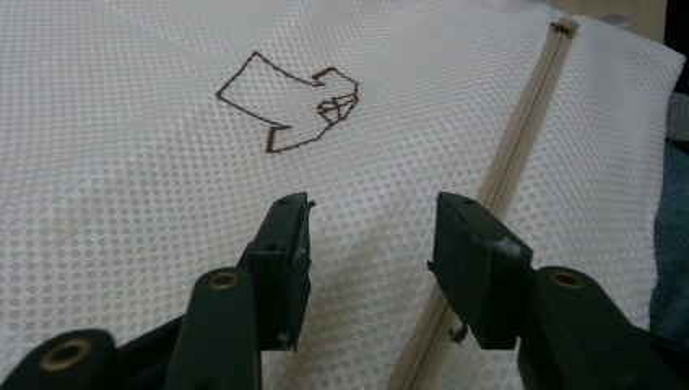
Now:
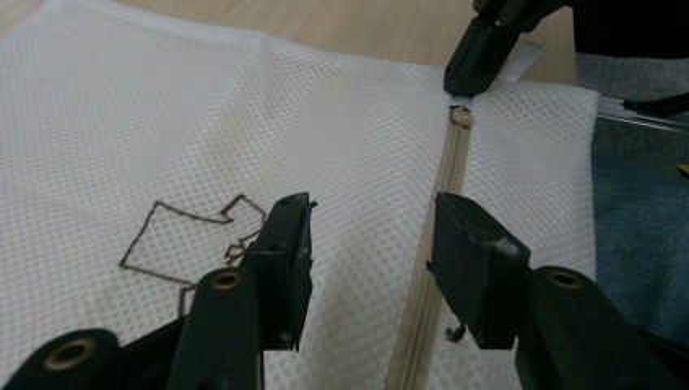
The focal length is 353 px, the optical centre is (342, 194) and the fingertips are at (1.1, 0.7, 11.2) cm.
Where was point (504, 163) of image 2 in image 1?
[595, 81]
